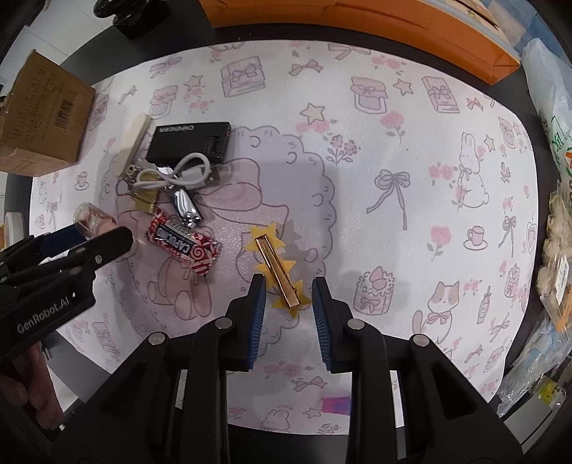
How far is point (428, 122) from me, looking through this camera?
About 13.6 cm.
depth of point (366, 119)
About 14.3 cm.
How far is point (143, 106) from me, looking through this camera?
About 15.5 cm.
Distance of point (354, 152) from the lens?
About 14.3 cm.
Need depth of point (320, 118) from the camera.
About 14.5 cm.
Range to point (283, 151)?
About 14.8 cm.
the depth at point (375, 141)?
About 14.1 cm.
